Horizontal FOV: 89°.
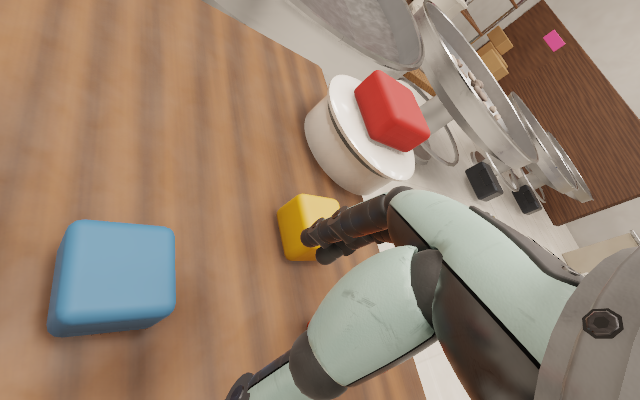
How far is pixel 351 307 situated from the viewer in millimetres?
78

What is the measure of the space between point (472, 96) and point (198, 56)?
203.0 centimetres

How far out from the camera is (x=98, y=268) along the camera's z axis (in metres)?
0.179

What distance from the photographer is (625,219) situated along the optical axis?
244.54 inches

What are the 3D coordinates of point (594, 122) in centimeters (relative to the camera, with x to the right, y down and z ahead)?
(480.4, -135.6, 566.7)

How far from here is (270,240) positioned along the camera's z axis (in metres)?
0.331

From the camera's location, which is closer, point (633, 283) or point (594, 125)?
point (633, 283)

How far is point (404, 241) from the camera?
3.65 inches

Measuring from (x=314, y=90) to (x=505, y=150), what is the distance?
2.090 meters

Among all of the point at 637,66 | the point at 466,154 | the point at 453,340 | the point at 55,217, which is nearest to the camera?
the point at 453,340

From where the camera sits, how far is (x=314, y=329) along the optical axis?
0.280 feet

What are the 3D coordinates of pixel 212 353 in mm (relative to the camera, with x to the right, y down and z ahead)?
(-81, 116, 245)

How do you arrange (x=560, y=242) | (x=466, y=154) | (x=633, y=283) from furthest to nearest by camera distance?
(x=560, y=242), (x=466, y=154), (x=633, y=283)

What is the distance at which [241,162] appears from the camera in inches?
13.94

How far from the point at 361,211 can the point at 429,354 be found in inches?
75.85

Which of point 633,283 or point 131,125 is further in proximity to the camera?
point 131,125

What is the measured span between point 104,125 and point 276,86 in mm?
251

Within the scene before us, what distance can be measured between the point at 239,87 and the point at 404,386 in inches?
15.97

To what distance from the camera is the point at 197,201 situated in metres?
0.296

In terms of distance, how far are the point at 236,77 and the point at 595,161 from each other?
711.9 centimetres

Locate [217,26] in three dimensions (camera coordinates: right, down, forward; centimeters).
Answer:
(-13.9, -23.5, 43.9)

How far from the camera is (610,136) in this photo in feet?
18.003

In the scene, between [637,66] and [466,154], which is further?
[637,66]
